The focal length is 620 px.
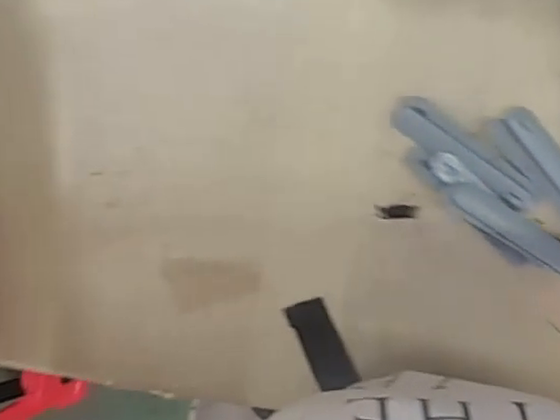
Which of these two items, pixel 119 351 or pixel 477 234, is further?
pixel 119 351

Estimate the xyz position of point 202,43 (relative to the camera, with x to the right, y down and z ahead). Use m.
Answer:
(-0.044, -0.097, 0.368)

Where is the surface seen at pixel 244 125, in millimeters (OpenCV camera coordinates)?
(-20, -50, 373)

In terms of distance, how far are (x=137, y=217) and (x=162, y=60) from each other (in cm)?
9.5

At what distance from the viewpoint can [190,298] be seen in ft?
1.280

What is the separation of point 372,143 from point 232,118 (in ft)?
0.277

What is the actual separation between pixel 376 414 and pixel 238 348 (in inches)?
5.60

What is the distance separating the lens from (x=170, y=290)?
391 millimetres

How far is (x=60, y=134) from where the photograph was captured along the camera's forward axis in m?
0.384

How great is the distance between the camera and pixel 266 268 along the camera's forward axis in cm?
38.1

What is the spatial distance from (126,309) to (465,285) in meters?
0.209

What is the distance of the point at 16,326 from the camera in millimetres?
402

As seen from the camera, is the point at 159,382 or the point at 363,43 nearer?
the point at 363,43

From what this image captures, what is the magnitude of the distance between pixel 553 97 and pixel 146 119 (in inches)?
9.33

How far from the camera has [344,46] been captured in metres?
0.361

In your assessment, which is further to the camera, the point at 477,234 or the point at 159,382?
the point at 159,382

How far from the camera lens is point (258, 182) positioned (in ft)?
1.233

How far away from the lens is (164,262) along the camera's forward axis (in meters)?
0.389

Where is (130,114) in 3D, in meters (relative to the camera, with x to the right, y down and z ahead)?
(-0.087, -0.057, 0.379)

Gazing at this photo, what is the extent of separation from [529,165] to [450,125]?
5.1cm

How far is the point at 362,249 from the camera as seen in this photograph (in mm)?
373
